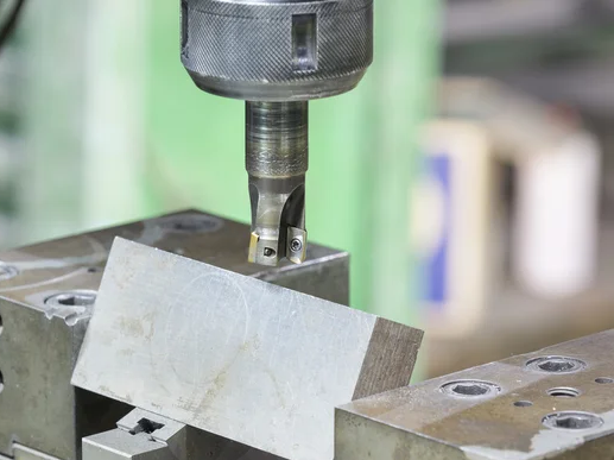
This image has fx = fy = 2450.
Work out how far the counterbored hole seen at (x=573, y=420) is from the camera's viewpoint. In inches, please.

29.9 inches.

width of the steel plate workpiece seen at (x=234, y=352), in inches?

2.0 inches.

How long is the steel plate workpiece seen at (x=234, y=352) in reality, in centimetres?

10.5 centimetres.

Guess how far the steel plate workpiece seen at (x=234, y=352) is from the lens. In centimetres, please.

80.5 centimetres.

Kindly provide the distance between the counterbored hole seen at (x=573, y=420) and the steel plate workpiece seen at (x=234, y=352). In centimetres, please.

11.6 centimetres.

